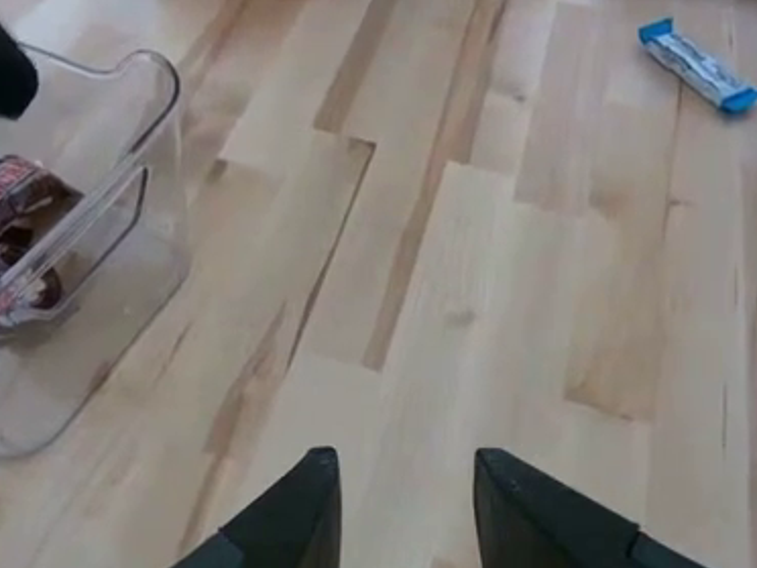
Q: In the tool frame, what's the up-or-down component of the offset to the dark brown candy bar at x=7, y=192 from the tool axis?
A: You need 2.3 centimeters up.
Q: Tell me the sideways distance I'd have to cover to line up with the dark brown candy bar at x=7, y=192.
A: For the dark brown candy bar at x=7, y=192: 17.9 centimeters left.
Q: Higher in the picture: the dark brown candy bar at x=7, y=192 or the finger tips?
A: In the picture, the dark brown candy bar at x=7, y=192 appears higher than the finger tips.
